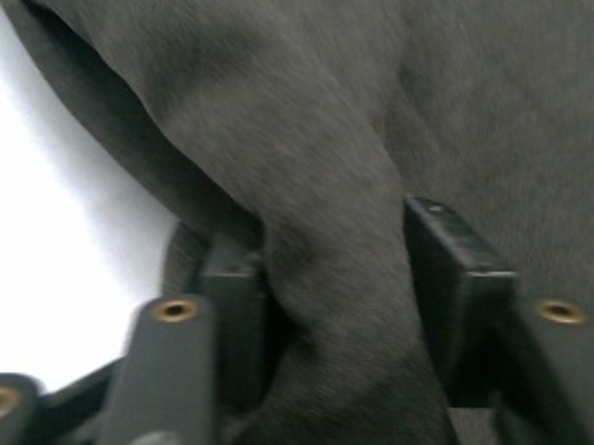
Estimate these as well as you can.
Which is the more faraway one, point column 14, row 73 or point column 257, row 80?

Point column 14, row 73.

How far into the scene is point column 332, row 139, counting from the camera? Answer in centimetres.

8.3 cm.

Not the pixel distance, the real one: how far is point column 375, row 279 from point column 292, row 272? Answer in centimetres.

1.4 cm.

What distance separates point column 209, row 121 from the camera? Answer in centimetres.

8.5 cm.

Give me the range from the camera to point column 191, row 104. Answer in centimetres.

8.7 cm.

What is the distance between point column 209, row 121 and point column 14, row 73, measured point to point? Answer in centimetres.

9.6 cm.

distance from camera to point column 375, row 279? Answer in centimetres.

8.0 cm.

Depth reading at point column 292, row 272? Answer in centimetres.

8.0 cm.

